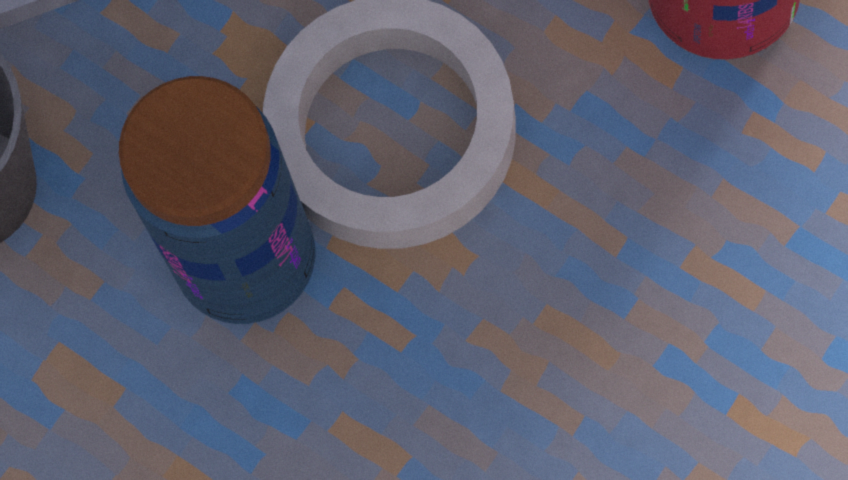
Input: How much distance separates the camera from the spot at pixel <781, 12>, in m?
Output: Roughly 1.141 m
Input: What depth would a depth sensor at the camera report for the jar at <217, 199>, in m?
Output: Roughly 1.016 m
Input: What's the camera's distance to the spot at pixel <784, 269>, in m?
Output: Roughly 1.144 m
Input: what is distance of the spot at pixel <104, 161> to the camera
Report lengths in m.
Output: Roughly 1.181 m
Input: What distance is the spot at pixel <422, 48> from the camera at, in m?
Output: Roughly 1.180 m
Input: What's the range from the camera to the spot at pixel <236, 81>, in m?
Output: Roughly 1.188 m
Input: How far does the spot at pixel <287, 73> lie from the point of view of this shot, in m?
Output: Roughly 1.161 m
